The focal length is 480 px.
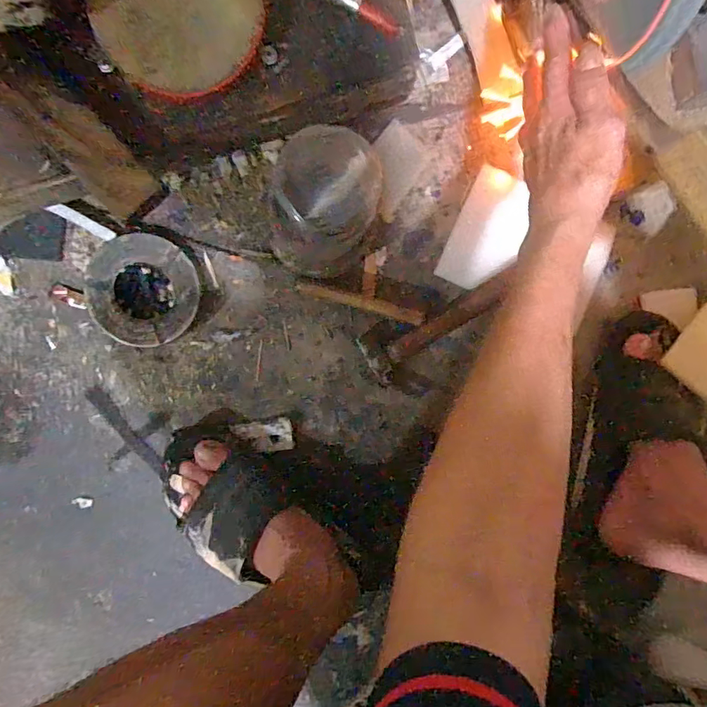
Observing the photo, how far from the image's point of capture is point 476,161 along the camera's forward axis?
501 millimetres

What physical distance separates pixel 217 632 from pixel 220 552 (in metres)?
0.192

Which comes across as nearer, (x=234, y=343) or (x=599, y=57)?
(x=599, y=57)

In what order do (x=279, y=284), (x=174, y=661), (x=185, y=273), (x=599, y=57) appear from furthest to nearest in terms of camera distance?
(x=279, y=284), (x=185, y=273), (x=599, y=57), (x=174, y=661)

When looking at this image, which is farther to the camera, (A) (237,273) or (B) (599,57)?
(A) (237,273)

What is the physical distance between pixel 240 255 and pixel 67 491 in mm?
318

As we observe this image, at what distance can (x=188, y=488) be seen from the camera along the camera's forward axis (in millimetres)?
498

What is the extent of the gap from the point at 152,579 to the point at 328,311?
367 mm

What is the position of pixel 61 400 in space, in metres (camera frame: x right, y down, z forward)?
(-0.308, 0.049, 0.502)

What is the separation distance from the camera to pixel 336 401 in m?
0.524

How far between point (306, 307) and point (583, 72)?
12.39 inches

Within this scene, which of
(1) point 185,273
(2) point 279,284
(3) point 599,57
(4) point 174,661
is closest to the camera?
(4) point 174,661

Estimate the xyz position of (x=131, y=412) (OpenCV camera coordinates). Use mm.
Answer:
(-238, 64, 512)

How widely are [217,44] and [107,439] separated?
1.308 feet

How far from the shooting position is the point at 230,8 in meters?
0.288

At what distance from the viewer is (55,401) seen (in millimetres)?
501

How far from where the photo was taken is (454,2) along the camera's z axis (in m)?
0.458

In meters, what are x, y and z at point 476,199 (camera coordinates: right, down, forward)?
(0.130, -0.163, 0.504)

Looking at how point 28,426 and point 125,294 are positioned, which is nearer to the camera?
point 125,294

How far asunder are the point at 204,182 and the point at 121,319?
0.161 metres

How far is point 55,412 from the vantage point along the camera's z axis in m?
0.502

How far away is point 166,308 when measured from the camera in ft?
1.601

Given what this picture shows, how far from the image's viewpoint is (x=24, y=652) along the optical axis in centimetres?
54.9
